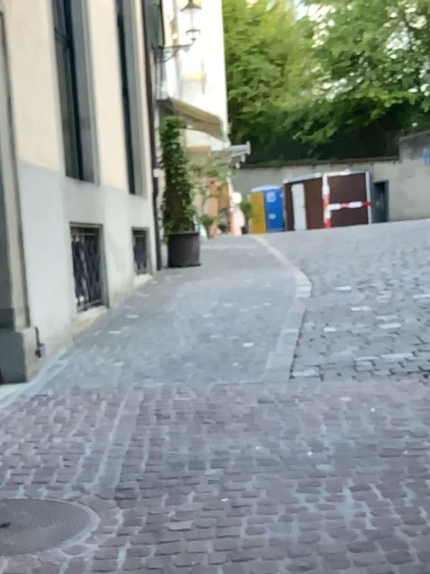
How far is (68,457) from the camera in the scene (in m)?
4.72

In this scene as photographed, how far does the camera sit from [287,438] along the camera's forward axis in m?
4.80

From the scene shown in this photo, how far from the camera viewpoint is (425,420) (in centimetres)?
488

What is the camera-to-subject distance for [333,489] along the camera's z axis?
4.01 m

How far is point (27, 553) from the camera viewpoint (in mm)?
3532
